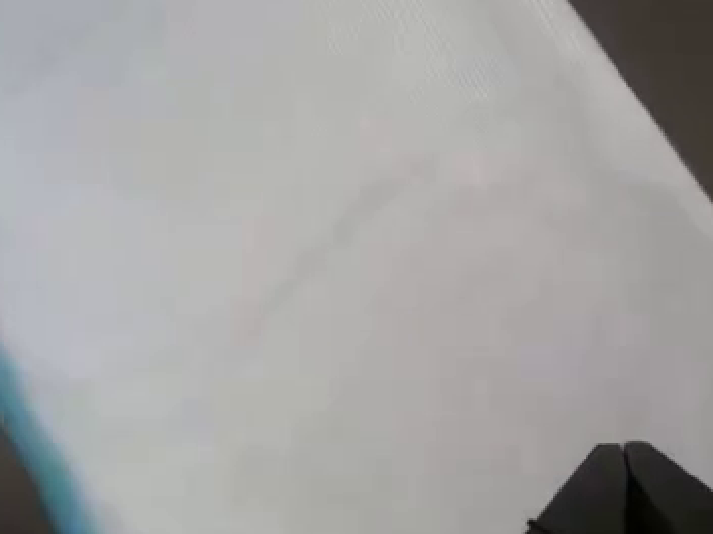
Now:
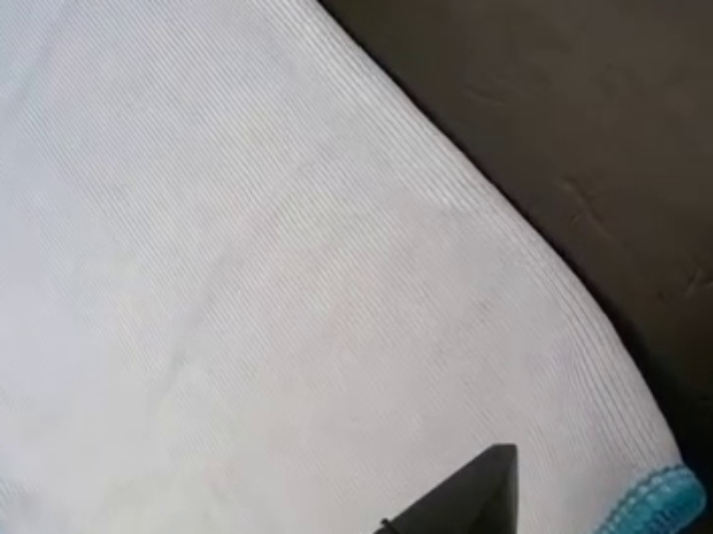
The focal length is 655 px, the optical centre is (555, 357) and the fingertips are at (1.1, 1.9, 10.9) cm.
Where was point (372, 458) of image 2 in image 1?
[513, 424]
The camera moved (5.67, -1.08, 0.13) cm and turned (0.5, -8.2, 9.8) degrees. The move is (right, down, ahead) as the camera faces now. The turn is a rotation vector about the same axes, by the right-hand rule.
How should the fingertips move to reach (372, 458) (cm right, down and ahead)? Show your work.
Same point in image 1: (513, 424)
Lens distortion: small
Corrected for the turn = (513, 424) rotated by (-0.5, 8.2, -9.8) degrees = (619, 428)
Parallax in x = 619 - 372 = 247 px
Pixels from centre = 619 - 555 = 64 px
Depth = (focal length * move right - pixels from centre * move ahead) / parallax = (655 * 5.67 - 64 * 0.13) / 247 = (3713.85 - 8.32) / 247 = 3705.53 / 247 = 15.0 cm
Right of the camera = (x - centre x) * depth / focal length = (372 - 555) * 15.0 / 655 = -4.2 cm
Down from the camera = (y - centre y) * depth / focal length = (458 - 357) * 15.0 / 655 = 2.3 cm
From the fingertips = (right, down, depth) - fingertips = (-4.2, 2.3, 15.0) - (1.1, 1.9, 10.9) = (-5.3, 0.4, 4.1) cm
If I closed now, would that point be between the fingertips? no
